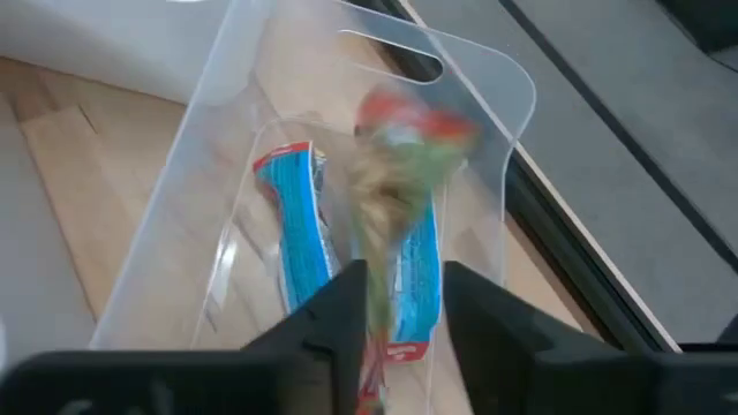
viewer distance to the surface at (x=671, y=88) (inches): 67.1
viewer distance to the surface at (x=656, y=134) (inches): 61.6
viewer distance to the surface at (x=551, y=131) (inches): 56.4
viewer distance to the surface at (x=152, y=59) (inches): 7.5
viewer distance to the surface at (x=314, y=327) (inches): 2.6
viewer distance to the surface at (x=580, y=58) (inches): 64.6
